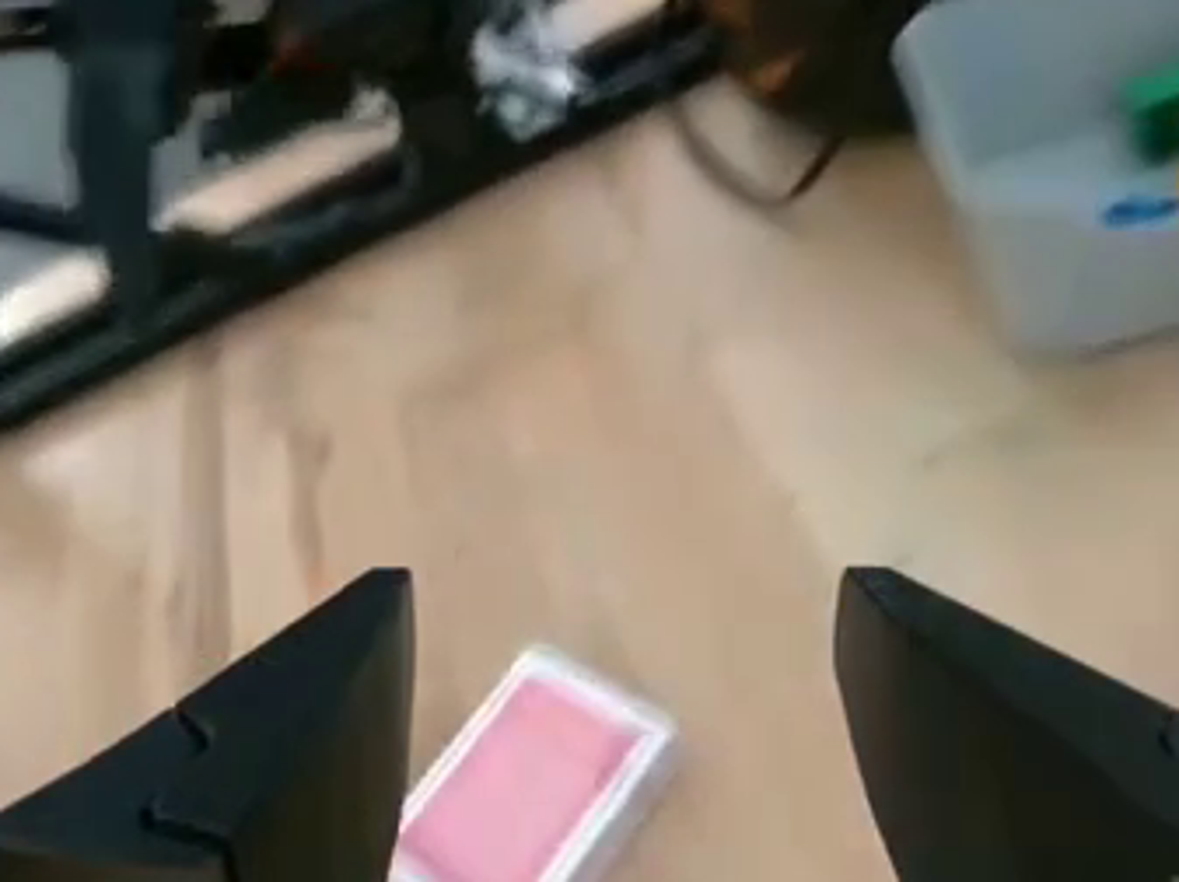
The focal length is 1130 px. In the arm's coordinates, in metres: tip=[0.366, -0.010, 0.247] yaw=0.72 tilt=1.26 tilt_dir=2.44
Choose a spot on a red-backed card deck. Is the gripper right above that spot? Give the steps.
Red-backed card deck: at (530, 799)
Going straight down, the gripper lands: below the image
Offset right in the image: about -0.104 m
Offset up in the image: about 0.123 m
Image right, in the arm's axes = (cos(yaw), sin(yaw)) = (cos(0.72), sin(0.72)) = (0.752, 0.659)
Image up, in the arm's axes = (-sin(yaw), cos(yaw)) = (-0.659, 0.752)
Move = offset right * image right + offset up * image up = -0.104 * (0.752, 0.659) + 0.123 * (-0.659, 0.752) = (-0.159, 0.024) m
Target = tip + move = (0.366, -0.010) + (-0.159, 0.024) = (0.207, 0.014) m
Length of the move = sqrt((-0.159)^2 + 0.024^2) = 0.161 m
Lined up (within 0.02 m)? 0.161 >= 0.02, so no
